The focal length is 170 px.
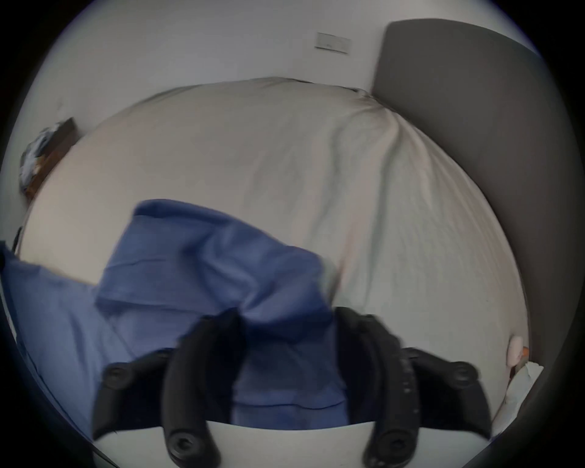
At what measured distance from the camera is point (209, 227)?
13.7cm

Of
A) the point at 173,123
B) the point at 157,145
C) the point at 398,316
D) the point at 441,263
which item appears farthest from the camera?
the point at 173,123

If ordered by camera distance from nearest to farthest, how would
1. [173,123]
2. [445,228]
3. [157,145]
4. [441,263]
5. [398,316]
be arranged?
[398,316] → [441,263] → [445,228] → [157,145] → [173,123]

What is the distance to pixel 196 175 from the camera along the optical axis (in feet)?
0.549

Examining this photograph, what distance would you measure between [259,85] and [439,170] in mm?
606

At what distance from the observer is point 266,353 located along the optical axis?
3.83 inches

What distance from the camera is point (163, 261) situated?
4.58 inches

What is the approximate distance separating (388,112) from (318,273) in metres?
0.620

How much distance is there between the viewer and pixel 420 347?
0.307 feet

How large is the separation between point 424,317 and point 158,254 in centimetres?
23.2

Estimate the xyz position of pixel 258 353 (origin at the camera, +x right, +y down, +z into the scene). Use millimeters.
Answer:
(-23, 80, 97)

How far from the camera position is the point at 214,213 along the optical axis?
140mm

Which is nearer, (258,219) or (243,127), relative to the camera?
(258,219)

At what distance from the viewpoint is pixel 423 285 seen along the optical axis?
0.123 m

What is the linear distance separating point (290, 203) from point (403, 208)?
0.129 meters

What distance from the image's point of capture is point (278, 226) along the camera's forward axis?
0.142 metres

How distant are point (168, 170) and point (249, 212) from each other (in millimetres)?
135

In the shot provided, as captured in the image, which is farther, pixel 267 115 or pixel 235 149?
pixel 267 115

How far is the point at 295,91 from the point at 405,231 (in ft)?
1.718

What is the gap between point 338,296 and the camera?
0.115 metres

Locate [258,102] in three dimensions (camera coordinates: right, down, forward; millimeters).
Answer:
(-79, -304, 319)

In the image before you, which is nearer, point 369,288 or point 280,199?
point 369,288

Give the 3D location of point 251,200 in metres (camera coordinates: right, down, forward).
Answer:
(-0.038, -0.032, 0.154)
